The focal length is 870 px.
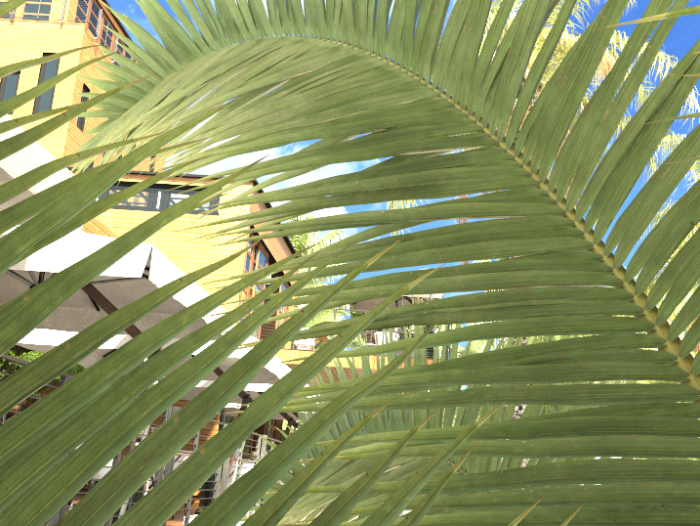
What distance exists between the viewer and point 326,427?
1.45ft

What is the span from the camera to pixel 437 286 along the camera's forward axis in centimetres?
73

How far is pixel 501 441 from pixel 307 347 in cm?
2095

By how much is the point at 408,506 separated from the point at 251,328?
0.19 metres

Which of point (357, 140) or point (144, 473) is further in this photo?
point (357, 140)

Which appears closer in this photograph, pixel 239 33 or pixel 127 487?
pixel 127 487

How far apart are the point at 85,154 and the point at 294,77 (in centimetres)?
64

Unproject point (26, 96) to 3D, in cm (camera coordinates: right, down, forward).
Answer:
(-21, -11, 58)

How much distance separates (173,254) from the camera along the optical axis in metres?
19.8

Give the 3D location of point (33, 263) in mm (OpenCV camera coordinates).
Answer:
(-1884, 6, 5317)

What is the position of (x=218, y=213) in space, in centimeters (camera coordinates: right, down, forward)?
(-300, -112, 2014)

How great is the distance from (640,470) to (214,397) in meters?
0.32

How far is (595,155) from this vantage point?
80 cm

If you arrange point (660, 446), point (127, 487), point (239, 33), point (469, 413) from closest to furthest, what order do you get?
1. point (127, 487)
2. point (660, 446)
3. point (469, 413)
4. point (239, 33)

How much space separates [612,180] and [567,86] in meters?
0.12

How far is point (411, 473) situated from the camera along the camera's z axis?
1459 mm

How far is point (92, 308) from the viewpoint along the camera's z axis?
7710mm

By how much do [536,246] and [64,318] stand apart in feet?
24.4

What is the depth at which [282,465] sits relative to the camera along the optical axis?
42 centimetres

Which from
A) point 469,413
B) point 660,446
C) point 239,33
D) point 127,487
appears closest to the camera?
point 127,487

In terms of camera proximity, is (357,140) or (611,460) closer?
(611,460)

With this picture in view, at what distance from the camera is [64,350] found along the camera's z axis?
0.47 m

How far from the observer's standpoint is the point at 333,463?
181cm
